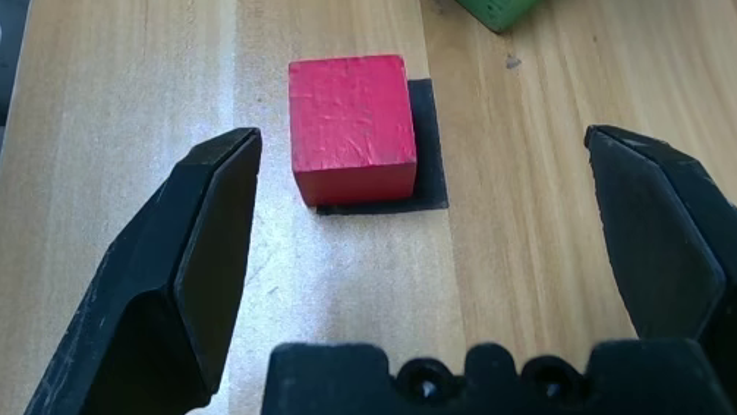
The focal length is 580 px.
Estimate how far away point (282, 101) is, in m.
0.23
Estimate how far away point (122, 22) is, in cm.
24.3
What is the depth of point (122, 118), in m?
0.23
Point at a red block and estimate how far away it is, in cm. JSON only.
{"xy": [353, 154], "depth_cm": 17.9}
